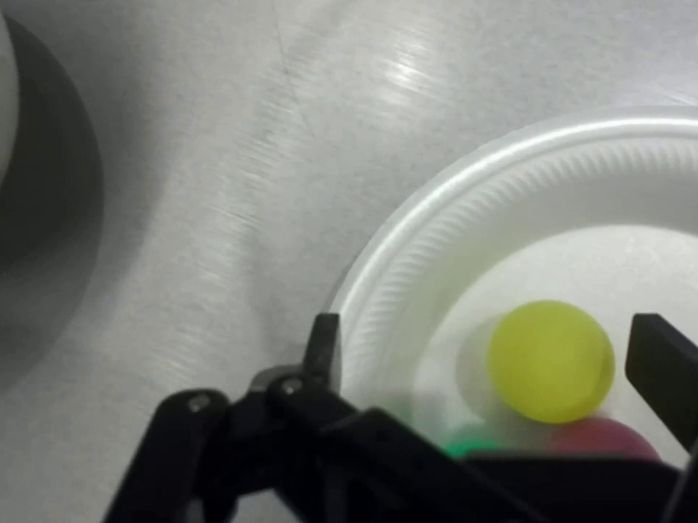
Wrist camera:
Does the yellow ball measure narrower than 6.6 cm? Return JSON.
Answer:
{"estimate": true}
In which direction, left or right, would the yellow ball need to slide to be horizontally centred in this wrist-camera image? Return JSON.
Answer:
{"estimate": "left"}
